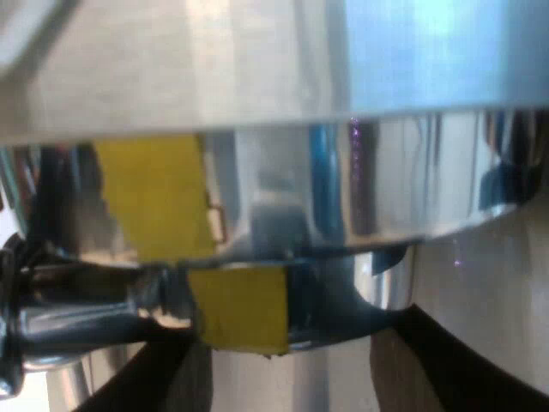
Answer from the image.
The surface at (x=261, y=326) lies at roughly 85 millimetres from the camera.
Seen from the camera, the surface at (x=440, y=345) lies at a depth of 89 millimetres.
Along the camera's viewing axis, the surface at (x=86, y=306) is 95 millimetres out.
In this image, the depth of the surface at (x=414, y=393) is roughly 92 millimetres.
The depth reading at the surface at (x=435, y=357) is 86 millimetres.
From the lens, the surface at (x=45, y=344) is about 94 millimetres away.
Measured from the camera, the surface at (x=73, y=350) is 96 millimetres away.
